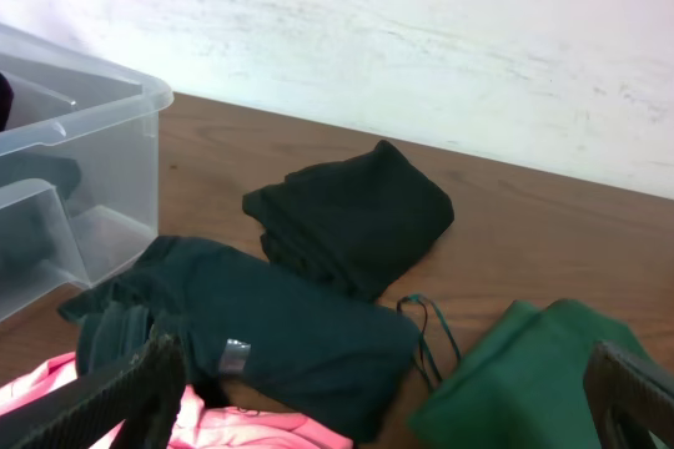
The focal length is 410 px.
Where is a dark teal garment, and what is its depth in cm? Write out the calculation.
Position in the image: (331, 342)
Edge pixels: (92, 290), (403, 378)
Span in the image = sqrt((403 - 92)**2 + (378 - 290)**2) = 323 px
Physical span ~ 21.0 cm
Depth = focal length * physical span / span in the image = 410 * 21.0 / 323 = 26.7 cm
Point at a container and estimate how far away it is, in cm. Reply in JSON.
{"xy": [73, 151], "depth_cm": 23.7}
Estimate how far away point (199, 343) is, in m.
0.22
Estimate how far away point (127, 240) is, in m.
0.31
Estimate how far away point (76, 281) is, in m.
0.28
